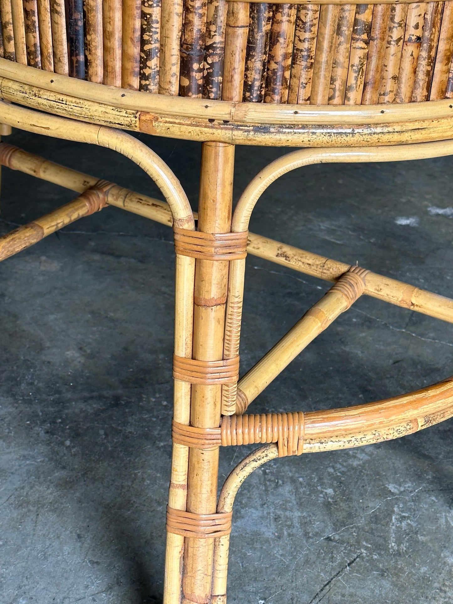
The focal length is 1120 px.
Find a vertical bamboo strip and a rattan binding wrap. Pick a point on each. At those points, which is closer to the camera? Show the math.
Vertical bamboo strip: pixel (359, 54), depth ~ 124.5 cm
Rattan binding wrap: pixel (211, 244), depth ~ 139.4 cm
Depths: 124.5 < 139.4
Answer: vertical bamboo strip
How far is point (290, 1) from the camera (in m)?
1.192
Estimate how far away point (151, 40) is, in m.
1.244
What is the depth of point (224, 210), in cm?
138.8
